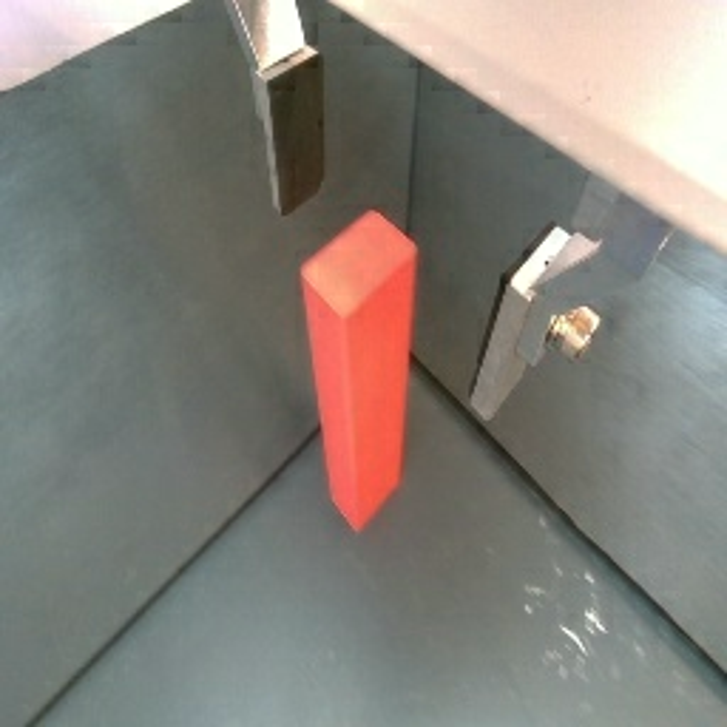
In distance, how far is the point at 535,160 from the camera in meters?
0.28

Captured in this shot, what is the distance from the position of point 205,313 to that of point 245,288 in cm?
2.7

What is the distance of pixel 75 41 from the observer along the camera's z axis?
0.62 metres

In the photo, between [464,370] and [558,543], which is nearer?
[558,543]

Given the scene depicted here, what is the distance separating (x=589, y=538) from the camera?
265 millimetres

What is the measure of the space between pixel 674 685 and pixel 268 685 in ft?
0.71

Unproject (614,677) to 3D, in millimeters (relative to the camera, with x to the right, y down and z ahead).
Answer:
(139, 125, 236)

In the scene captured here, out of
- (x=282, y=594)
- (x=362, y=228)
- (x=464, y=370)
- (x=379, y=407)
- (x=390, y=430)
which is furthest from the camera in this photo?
(x=464, y=370)

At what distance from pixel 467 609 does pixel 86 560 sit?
8.39 inches

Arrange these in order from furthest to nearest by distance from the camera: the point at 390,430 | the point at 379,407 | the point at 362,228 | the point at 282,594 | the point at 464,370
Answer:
the point at 464,370 > the point at 282,594 > the point at 390,430 > the point at 379,407 > the point at 362,228

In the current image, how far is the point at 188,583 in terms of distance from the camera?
0.27 metres

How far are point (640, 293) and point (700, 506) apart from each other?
91mm

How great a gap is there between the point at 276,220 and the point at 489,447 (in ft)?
0.60

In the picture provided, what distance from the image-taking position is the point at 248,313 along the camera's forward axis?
0.28 m

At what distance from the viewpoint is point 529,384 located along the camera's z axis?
0.926 feet

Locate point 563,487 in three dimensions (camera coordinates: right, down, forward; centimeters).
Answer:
(12.7, 5.5, 26.8)

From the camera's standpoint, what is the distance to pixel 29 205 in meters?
0.22

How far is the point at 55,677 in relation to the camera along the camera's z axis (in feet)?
0.77

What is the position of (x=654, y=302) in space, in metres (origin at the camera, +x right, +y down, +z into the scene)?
(0.168, -0.027, 0.247)

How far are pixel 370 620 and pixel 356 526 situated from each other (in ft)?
0.14

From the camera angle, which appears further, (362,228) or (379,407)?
(379,407)

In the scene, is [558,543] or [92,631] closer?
[92,631]

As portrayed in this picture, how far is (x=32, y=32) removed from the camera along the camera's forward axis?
587 millimetres
